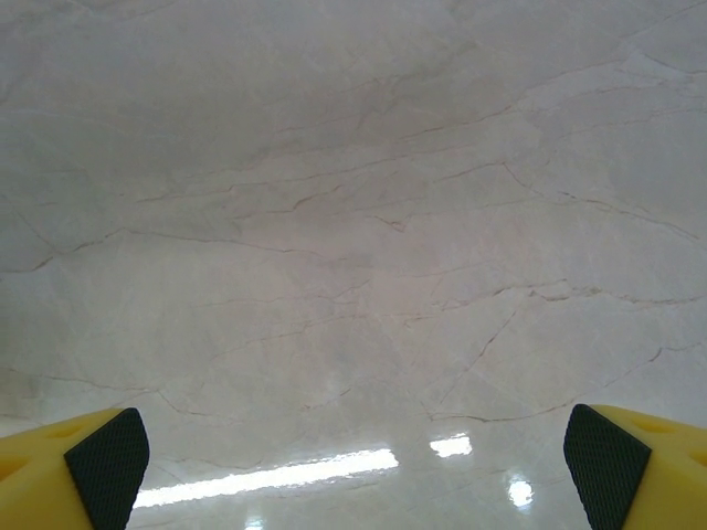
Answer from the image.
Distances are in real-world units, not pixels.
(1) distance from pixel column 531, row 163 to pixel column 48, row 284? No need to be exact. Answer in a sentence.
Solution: Pixel column 531, row 163 and pixel column 48, row 284 sit about 263 mm from each other.
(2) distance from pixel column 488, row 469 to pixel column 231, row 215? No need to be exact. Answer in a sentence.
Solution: Pixel column 488, row 469 and pixel column 231, row 215 sit about 190 mm from each other.
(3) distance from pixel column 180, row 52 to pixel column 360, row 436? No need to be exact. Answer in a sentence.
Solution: Pixel column 180, row 52 and pixel column 360, row 436 sit about 224 mm from each other.
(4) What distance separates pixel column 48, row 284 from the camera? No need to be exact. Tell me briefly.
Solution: The depth of pixel column 48, row 284 is 226 mm.
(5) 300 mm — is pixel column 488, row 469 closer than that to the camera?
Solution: yes
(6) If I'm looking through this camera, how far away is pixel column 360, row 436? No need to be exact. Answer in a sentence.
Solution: Measured from the camera, pixel column 360, row 436 is 226 mm away.
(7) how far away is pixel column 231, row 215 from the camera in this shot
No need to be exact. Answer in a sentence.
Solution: The image puts pixel column 231, row 215 at a depth of 228 mm.
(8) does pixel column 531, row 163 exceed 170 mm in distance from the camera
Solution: yes
